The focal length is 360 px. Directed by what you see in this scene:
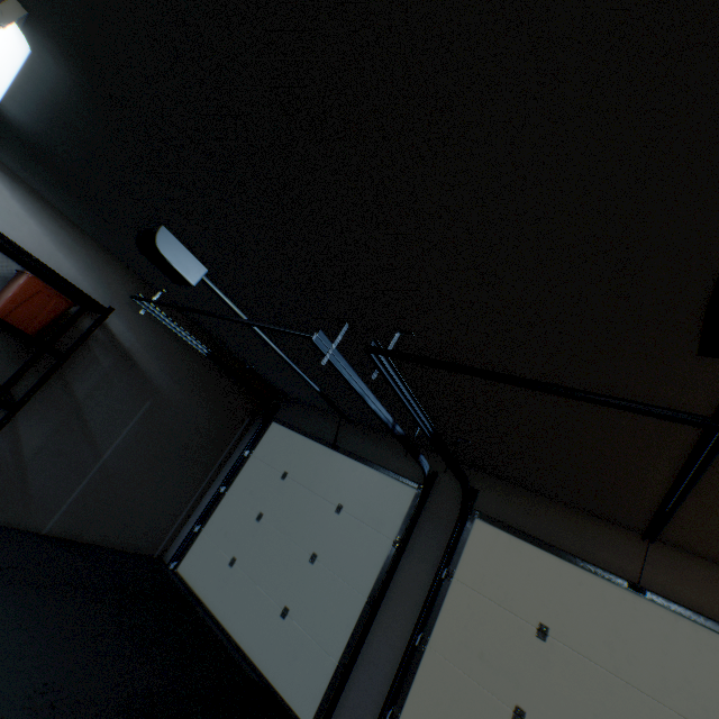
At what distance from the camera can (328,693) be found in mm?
2900

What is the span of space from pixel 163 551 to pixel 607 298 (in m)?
5.25

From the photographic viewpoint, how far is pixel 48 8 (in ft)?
4.00

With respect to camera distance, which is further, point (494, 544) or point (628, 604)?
point (494, 544)

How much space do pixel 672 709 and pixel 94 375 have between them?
5.03 meters

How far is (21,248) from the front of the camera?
8.27 ft

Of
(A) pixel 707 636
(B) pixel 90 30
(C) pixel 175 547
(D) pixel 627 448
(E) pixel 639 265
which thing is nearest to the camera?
(E) pixel 639 265

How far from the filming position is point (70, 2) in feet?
3.78

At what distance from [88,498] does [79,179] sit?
3076mm

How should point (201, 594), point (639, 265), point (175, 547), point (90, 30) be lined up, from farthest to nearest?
point (175, 547), point (201, 594), point (90, 30), point (639, 265)

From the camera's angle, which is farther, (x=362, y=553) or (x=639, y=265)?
(x=362, y=553)

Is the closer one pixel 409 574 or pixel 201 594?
pixel 409 574

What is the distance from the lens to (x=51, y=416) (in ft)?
10.9

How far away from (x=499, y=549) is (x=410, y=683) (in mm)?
1191

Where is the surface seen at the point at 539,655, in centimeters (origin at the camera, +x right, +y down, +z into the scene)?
(125, 206, 250)

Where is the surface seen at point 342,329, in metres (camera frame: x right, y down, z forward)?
(-0.10, -0.17, 2.06)

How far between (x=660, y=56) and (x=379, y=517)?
142 inches

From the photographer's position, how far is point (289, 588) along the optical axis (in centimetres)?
352

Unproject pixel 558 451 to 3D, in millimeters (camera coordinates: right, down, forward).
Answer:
(1190, 546, 2145)

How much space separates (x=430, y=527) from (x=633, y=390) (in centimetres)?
244

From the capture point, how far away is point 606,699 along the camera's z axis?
7.41ft

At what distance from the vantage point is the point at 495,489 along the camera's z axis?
10.7ft

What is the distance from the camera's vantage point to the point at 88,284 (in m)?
3.34
